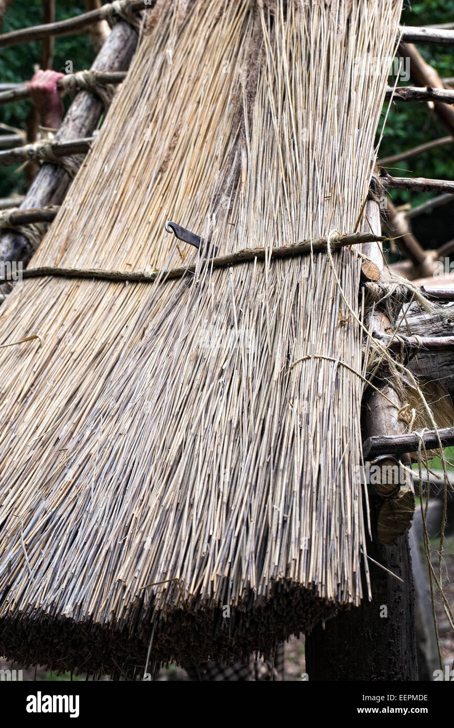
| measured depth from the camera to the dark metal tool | 6.5 ft |
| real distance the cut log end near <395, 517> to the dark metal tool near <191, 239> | 2.4 ft |
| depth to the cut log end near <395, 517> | 5.4 ft |
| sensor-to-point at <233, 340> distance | 5.9 ft |
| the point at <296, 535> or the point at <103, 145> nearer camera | The point at <296, 535> |
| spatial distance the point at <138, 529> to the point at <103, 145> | 3.8 ft |
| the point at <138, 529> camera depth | 5.3 ft |
